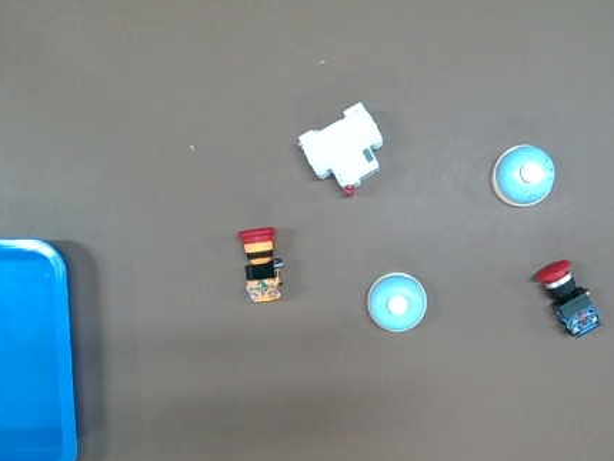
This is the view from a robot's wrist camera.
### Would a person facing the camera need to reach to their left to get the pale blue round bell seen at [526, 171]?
yes

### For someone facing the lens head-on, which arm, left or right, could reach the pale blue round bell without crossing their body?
left

